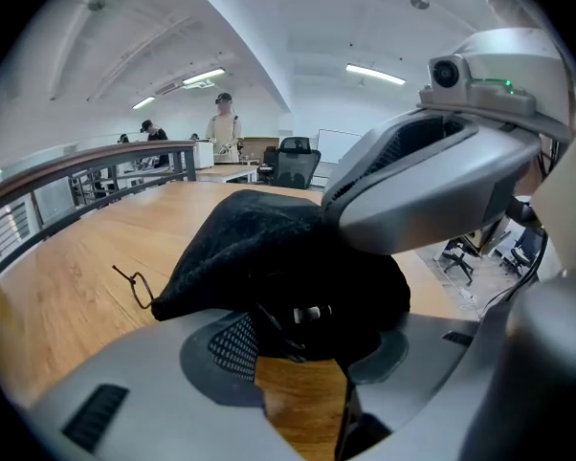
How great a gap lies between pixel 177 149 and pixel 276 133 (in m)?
3.81

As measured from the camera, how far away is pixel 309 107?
324.3cm

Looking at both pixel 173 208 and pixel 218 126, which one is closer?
pixel 173 208

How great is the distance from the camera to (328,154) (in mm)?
3701

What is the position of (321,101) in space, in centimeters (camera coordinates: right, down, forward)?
(90.2, -352.7, 311.9)

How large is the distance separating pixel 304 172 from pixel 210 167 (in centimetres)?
101.4

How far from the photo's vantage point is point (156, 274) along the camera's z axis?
0.14m

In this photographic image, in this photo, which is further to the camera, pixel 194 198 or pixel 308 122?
pixel 308 122

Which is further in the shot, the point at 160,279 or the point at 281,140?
the point at 281,140

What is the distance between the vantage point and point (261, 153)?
13.509ft

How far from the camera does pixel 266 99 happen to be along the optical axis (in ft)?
10.87

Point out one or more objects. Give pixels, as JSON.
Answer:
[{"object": "hair dryer", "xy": [308, 318]}, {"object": "cloth", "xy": [259, 243]}]

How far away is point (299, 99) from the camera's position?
3.18m

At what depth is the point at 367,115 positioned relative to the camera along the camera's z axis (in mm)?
3053

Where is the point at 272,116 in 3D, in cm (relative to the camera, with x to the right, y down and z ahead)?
(-46.0, -331.5, 352.4)

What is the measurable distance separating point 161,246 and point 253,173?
1.68m

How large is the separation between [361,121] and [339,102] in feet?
2.64

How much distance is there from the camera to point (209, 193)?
18.38 inches
